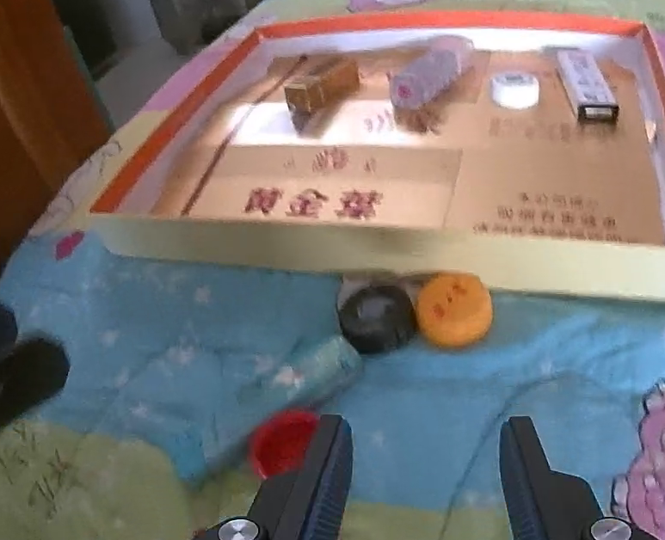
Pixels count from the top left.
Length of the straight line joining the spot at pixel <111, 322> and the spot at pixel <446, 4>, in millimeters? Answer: ~394 millimeters
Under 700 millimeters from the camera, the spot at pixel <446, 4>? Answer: yes
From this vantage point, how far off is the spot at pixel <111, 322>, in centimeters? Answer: 25.5 centimeters from the camera.
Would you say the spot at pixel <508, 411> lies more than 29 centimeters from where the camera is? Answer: no
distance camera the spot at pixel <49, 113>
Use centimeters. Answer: 34.9 centimeters, roughly.
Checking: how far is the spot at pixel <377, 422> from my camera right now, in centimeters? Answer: Roughly 18.5 centimeters.
